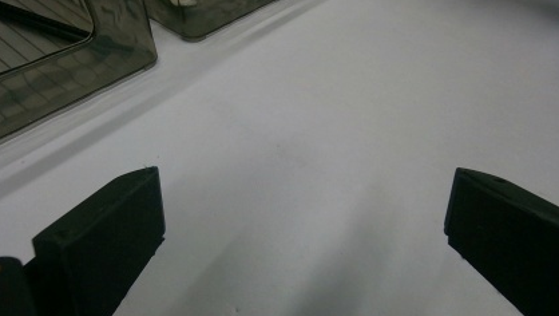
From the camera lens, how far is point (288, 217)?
0.452 feet

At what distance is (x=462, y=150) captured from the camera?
0.583 ft

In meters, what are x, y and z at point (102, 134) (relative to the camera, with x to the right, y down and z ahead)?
(-0.095, -0.013, 0.155)

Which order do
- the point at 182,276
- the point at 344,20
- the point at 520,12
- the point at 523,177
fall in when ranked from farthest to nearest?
the point at 520,12, the point at 344,20, the point at 523,177, the point at 182,276

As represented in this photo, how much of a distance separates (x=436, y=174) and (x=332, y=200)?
6.6cm

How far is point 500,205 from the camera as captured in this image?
0.07 metres

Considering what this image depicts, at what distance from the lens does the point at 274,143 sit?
0.16 m

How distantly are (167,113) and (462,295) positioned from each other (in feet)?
0.57

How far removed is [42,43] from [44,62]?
0.08 meters

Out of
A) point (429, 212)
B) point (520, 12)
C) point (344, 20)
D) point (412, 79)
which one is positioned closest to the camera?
point (429, 212)

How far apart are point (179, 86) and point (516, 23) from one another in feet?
1.11

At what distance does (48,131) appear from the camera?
15.2 cm

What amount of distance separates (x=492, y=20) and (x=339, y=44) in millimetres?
185

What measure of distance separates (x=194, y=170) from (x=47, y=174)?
6.9 cm

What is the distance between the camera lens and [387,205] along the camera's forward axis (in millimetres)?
148

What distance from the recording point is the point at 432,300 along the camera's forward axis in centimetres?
12.1

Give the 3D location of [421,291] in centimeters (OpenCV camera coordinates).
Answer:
(6.1, 5.7, 12.4)

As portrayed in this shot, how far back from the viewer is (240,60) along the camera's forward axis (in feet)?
0.68

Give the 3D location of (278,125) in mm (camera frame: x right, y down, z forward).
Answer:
(0, -20, 174)

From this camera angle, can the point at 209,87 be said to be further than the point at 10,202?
Yes

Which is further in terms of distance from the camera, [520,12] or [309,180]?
[520,12]

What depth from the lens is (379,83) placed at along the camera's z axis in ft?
0.69

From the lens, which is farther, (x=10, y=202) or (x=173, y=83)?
(x=173, y=83)
